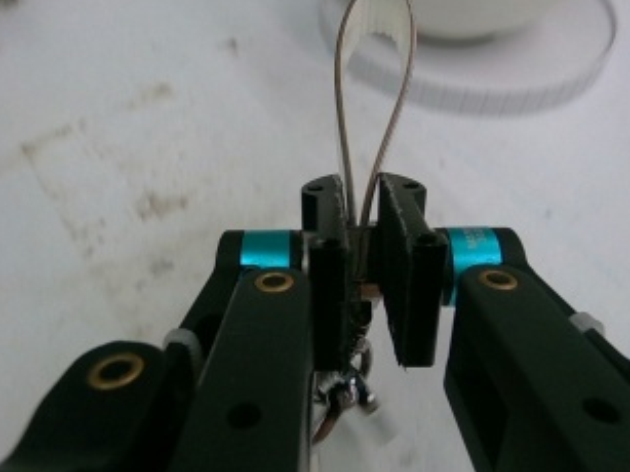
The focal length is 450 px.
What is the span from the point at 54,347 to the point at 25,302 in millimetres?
23

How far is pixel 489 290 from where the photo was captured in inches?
2.84

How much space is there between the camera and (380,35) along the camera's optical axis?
0.759 ft

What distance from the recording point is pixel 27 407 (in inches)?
5.52

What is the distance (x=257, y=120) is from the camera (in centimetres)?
21.5

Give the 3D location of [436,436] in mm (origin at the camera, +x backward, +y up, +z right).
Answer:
(-138, -63, 38)

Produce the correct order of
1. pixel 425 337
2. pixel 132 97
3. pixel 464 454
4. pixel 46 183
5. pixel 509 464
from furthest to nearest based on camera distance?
pixel 132 97 → pixel 46 183 → pixel 464 454 → pixel 425 337 → pixel 509 464

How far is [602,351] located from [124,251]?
0.520ft

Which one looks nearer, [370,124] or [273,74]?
[370,124]

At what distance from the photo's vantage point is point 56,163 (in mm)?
200

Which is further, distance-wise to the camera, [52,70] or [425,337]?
[52,70]

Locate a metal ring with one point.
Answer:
[341, 401]

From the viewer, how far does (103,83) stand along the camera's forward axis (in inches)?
9.15

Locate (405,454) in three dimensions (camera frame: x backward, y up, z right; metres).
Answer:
(-0.134, -0.066, 0.027)

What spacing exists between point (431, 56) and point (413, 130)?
0.043m

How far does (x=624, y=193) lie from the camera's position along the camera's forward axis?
19.2 cm

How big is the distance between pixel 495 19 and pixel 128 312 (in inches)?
7.68

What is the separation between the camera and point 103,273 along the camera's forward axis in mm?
167
